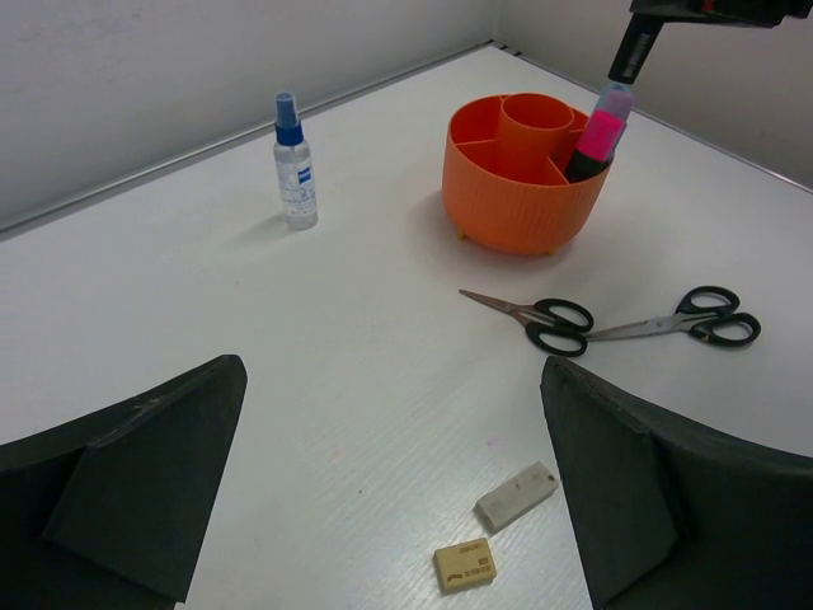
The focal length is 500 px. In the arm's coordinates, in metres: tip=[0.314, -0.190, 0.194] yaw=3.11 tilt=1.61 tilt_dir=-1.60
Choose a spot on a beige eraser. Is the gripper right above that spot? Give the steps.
Beige eraser: pixel (463, 563)
Going straight down, the gripper lands at: (388, 559)
Offset right in the picture ≈ 0.043 m
Offset up in the picture ≈ -0.005 m
Picture right, in the arm's axes = (cos(yaw), sin(yaw)) = (cos(3.11), sin(3.11)) = (-1.000, 0.032)
Picture up, in the arm's axes = (-sin(yaw), cos(yaw)) = (-0.032, -1.000)
Move = offset right * picture right + offset up * picture up = 0.043 * (-1.000, 0.032) + (-0.005) * (-0.032, -1.000) = (-0.043, 0.006) m
Target = tip + move = (0.314, -0.190) + (-0.043, 0.006) = (0.271, -0.184) m
Distance to move = sqrt((-0.043)^2 + 0.006^2) = 0.043 m
Lined up (within 0.02 m)? 0.043 >= 0.02, so no
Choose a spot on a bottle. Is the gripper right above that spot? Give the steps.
Bottle: pixel (296, 164)
Going straight down, the gripper lands at: (388, 559)
Offset right in the picture ≈ -0.089 m
Offset up in the picture ≈ 0.292 m
Picture right, in the arm's axes = (cos(yaw), sin(yaw)) = (cos(3.11), sin(3.11)) = (-1.000, 0.032)
Picture up, in the arm's axes = (-sin(yaw), cos(yaw)) = (-0.032, -1.000)
Move = offset right * picture right + offset up * picture up = -0.089 * (-1.000, 0.032) + 0.292 * (-0.032, -1.000) = (0.080, -0.295) m
Target = tip + move = (0.314, -0.190) + (0.080, -0.295) = (0.394, -0.485) m
Distance to move = sqrt(0.080^2 + (-0.295)^2) = 0.306 m
Lined up (within 0.02 m)? 0.306 >= 0.02, so no
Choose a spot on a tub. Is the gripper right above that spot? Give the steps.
Tub: pixel (508, 210)
Going straight down, the gripper lands at: (388, 559)
Offset right in the picture ≈ 0.091 m
Offset up in the picture ≈ 0.250 m
Picture right, in the arm's axes = (cos(yaw), sin(yaw)) = (cos(3.11), sin(3.11)) = (-1.000, 0.032)
Picture up, in the arm's axes = (-sin(yaw), cos(yaw)) = (-0.032, -1.000)
Move = offset right * picture right + offset up * picture up = 0.091 * (-1.000, 0.032) + 0.250 * (-0.032, -1.000) = (-0.099, -0.247) m
Target = tip + move = (0.314, -0.190) + (-0.099, -0.247) = (0.215, -0.437) m
Distance to move = sqrt((-0.099)^2 + (-0.247)^2) = 0.266 m
Lined up (within 0.02 m)? 0.266 >= 0.02, so no
